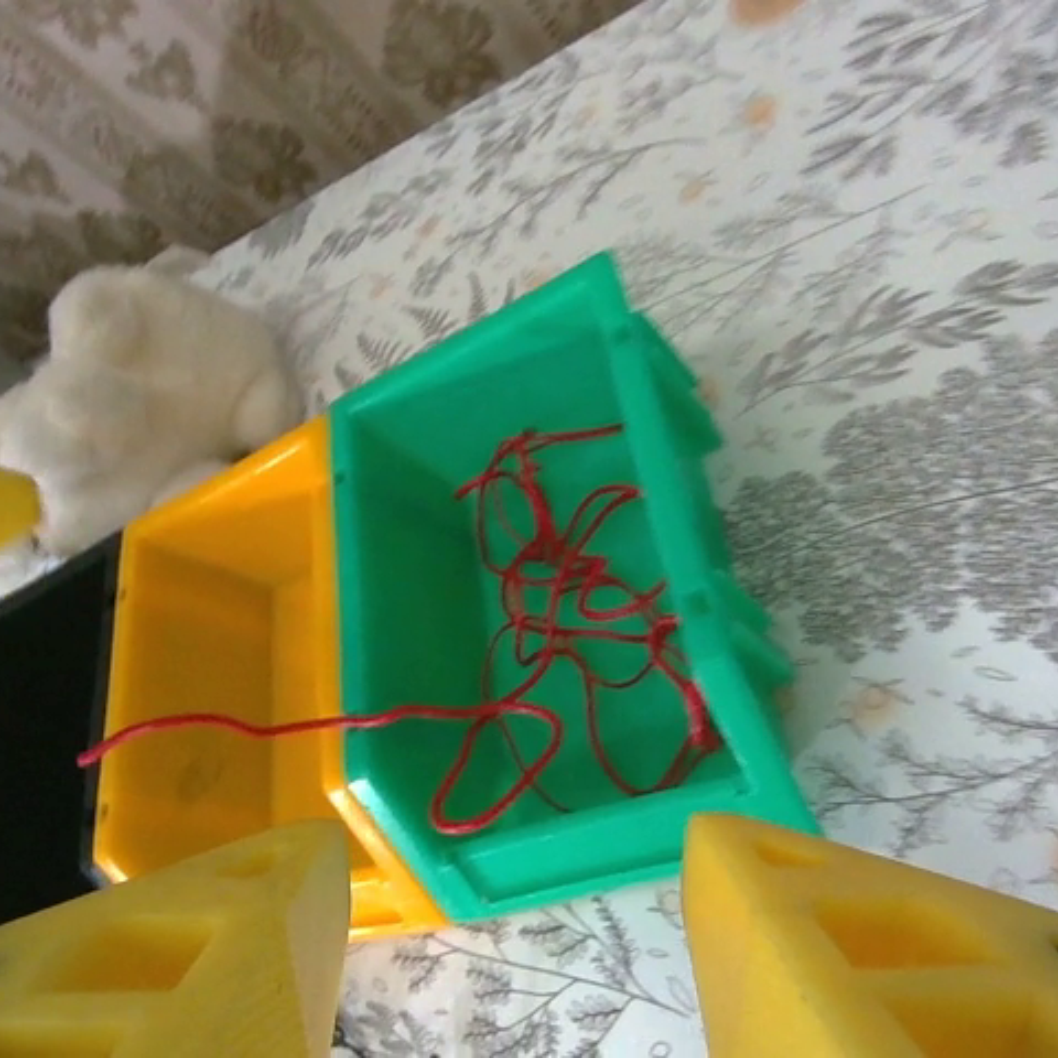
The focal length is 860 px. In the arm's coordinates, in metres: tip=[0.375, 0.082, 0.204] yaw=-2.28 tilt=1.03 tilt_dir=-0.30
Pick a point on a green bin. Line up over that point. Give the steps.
Green bin: at (411, 596)
Where the gripper would land: (893, 911)
Error right in the image ≈ -0.131 m
Error up in the image ≈ 0.109 m
Image right, in the arm's axes = (cos(yaw), sin(yaw)) = (cos(-2.28), sin(-2.28)) = (-0.651, -0.759)
Image up, in the arm's axes = (-sin(yaw), cos(yaw)) = (0.759, -0.651)
Move = error right × image right + error up × image up = -0.131 × (-0.651, -0.759) + 0.109 × (0.759, -0.651) = (0.168, 0.028) m
Goal = tip + move = (0.375, 0.082) + (0.168, 0.028) = (0.543, 0.110) m
Distance to move = √(0.168² + 0.028²) = 0.170 m
Lined up to begin with (within 0.02 m)? 0.170 ≥ 0.02, so no
